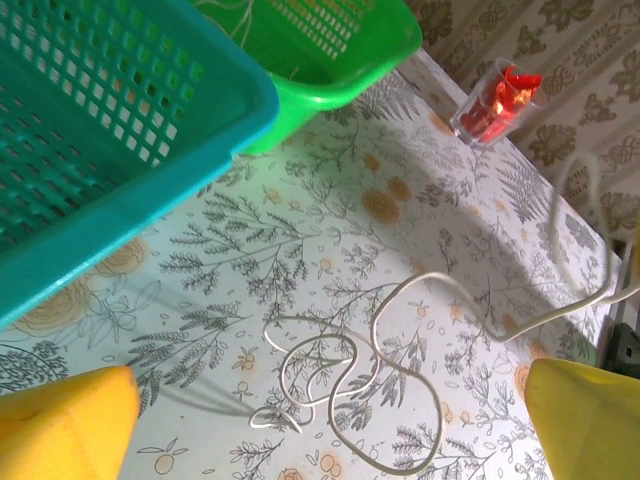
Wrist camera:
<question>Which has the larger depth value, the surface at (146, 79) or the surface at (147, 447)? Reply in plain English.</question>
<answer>The farther one is the surface at (146, 79).</answer>
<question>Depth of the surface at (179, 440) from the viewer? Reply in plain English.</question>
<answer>0.191 m from the camera.</answer>
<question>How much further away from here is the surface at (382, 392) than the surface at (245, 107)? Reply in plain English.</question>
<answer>About 0.066 m further away.</answer>
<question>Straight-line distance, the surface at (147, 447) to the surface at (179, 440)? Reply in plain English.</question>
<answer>roughly 0.015 m</answer>
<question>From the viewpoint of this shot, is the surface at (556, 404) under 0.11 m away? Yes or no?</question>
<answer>Yes.</answer>
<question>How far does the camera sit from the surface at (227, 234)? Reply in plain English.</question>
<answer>About 0.266 m.</answer>
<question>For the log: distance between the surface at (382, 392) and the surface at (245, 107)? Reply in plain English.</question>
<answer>0.196 m</answer>
